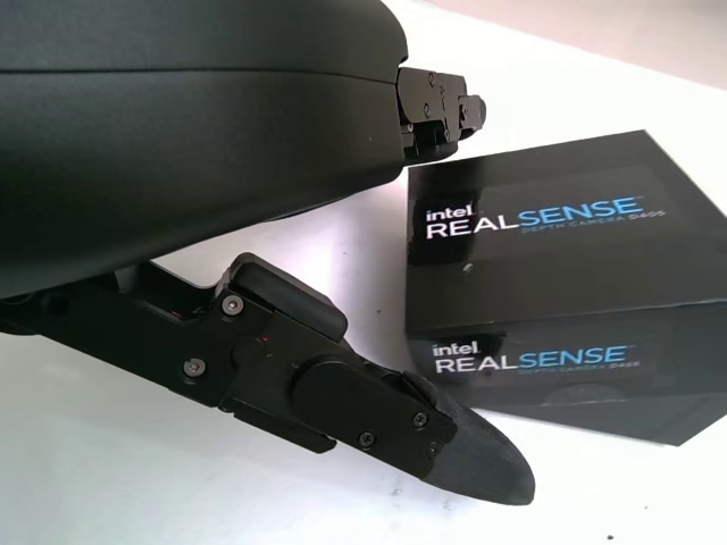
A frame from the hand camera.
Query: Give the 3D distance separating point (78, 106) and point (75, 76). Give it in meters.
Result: 0.003 m
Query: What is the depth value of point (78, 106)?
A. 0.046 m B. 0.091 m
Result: A
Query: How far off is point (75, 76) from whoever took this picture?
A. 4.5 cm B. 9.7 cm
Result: A
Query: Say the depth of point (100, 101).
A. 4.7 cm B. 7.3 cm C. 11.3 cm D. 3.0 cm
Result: A
